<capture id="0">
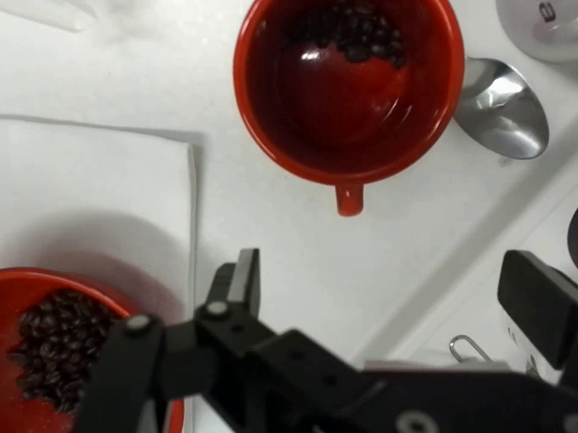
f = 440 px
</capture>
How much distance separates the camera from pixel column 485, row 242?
~10.2 inches
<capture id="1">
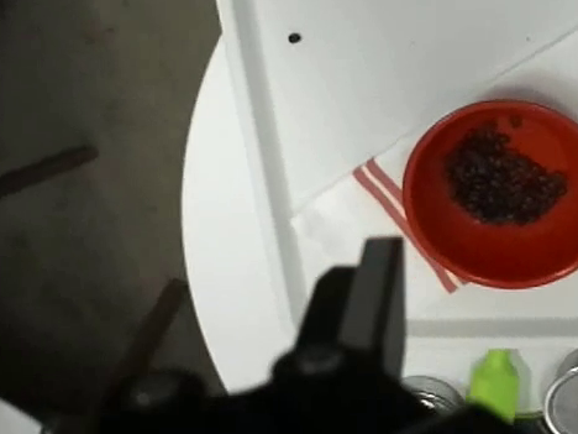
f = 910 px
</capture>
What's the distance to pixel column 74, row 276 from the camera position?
~77.3 inches
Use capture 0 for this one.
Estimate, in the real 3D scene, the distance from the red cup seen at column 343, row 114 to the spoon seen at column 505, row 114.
~3.4 inches
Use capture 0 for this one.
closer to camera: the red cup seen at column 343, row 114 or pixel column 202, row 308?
pixel column 202, row 308
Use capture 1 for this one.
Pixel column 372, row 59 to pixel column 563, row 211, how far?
~7.9 inches
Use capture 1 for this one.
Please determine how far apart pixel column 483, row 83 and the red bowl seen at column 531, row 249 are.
~5.7 inches
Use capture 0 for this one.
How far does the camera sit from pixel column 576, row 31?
~6.9 inches
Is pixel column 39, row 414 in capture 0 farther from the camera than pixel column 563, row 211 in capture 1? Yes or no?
no
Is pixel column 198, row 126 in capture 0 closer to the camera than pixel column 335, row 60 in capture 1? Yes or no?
yes
